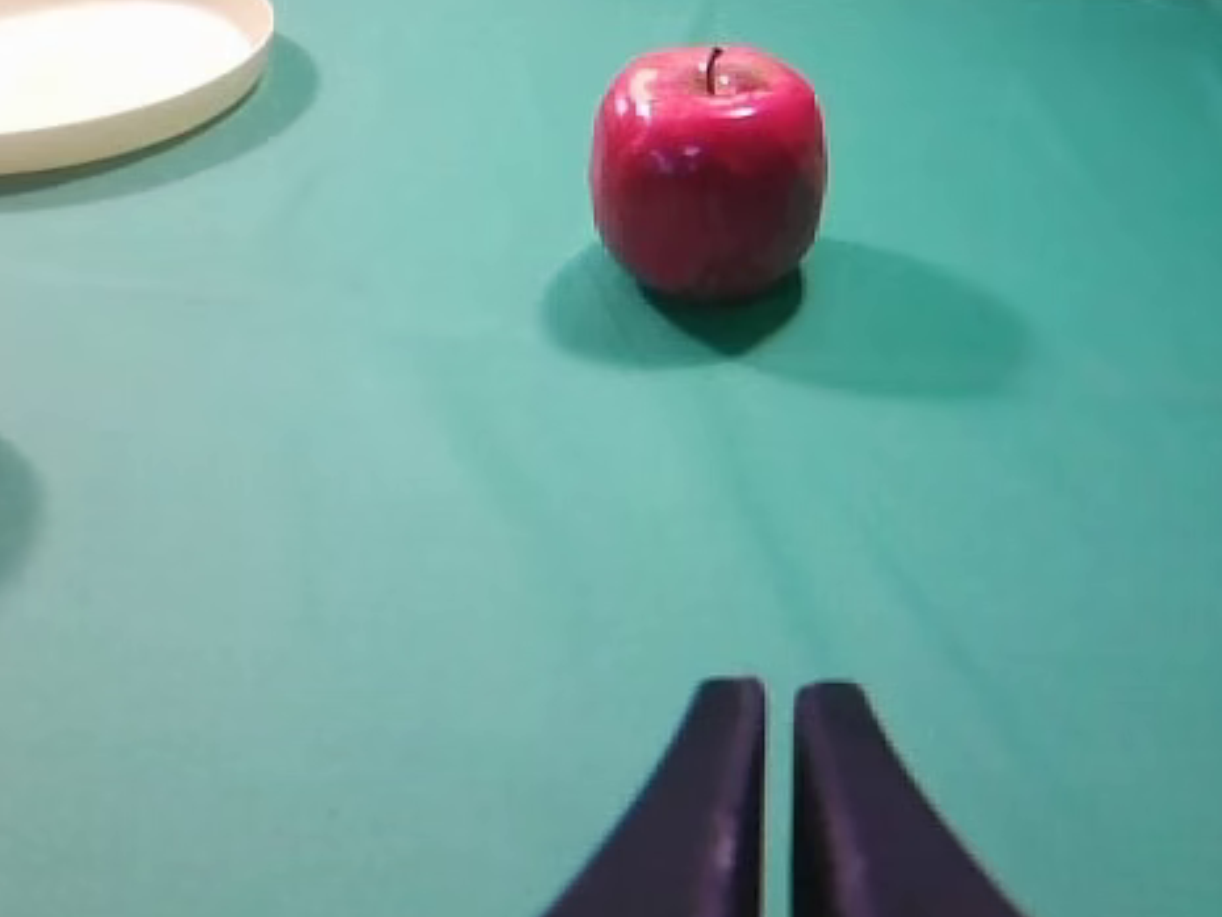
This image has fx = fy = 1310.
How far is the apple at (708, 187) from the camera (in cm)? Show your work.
Actual size ≈ 7.7 cm
Opposite edges: (708, 48), (708, 300)
Apparent size = 300 - 48 = 252 px
Depth = focal length * actual size / apparent size = 1310 * 7.7 / 252 = 40.0 cm
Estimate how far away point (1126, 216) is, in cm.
47.7
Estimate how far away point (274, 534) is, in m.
0.330
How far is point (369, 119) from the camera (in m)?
0.519
